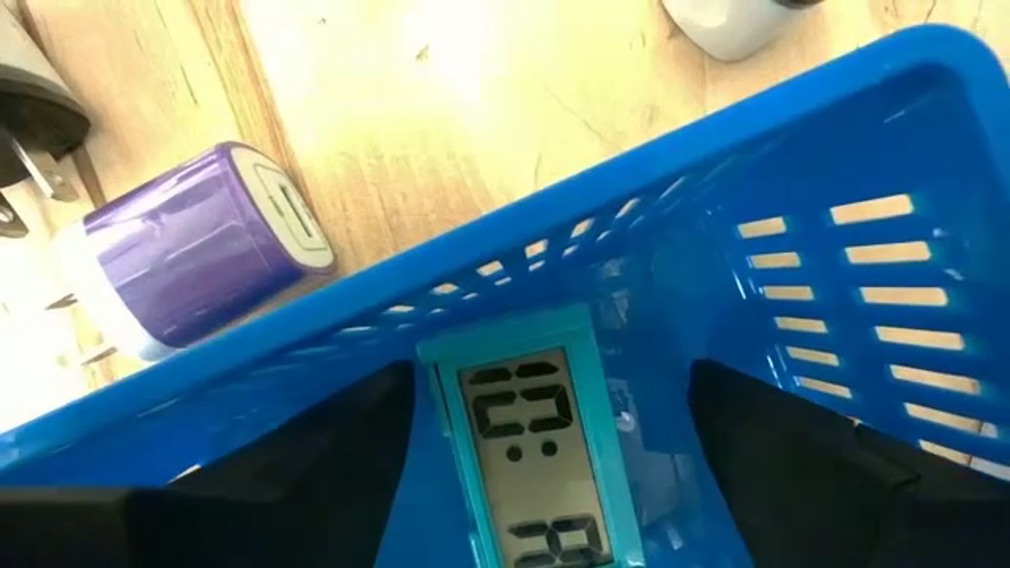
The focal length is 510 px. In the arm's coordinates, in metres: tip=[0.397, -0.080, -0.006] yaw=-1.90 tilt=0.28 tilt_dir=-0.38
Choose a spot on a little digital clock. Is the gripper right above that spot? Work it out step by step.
Little digital clock: at (529, 450)
Going straight down, the gripper lands at: (556, 377)
Error right in the image ≈ -0.006 m
Error up in the image ≈ -0.010 m
Image right, in the arm's axes = (cos(yaw), sin(yaw)) = (cos(-1.90), sin(-1.90)) = (-0.323, -0.946)
Image up, in the arm's axes = (-sin(yaw), cos(yaw)) = (0.946, -0.323)
Move = error right · image right + error up · image up = -0.006 · (-0.323, -0.946) + (-0.010) · (0.946, -0.323) = (-0.008, 0.009) m
New position = tip + move = (0.397, -0.080) + (-0.008, 0.009) = (0.389, -0.071) m
Distance to move = √((-0.008)² + 0.009²) = 0.012 m
Lined up (within 0.02 m)? 0.012 < 0.02, so yes
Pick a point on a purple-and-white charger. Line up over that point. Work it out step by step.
Purple-and-white charger: at (199, 245)
Going straight down, the gripper lands at: (556, 377)
Error right in the image ≈ -0.061 m
Error up in the image ≈ 0.029 m
Image right, in the arm's axes = (cos(yaw), sin(yaw)) = (cos(-1.90), sin(-1.90)) = (-0.323, -0.946)
Image up, in the arm's axes = (-sin(yaw), cos(yaw)) = (0.946, -0.323)
Move = error right · image right + error up · image up = -0.061 · (-0.323, -0.946) + 0.029 · (0.946, -0.323) = (0.047, 0.048) m
New position = tip + move = (0.397, -0.080) + (0.047, 0.048) = (0.444, -0.032) m
Distance to move = √(0.047² + 0.048²) = 0.067 m
Lined up already (within 0.02 m)? 0.067 ≥ 0.02, so no
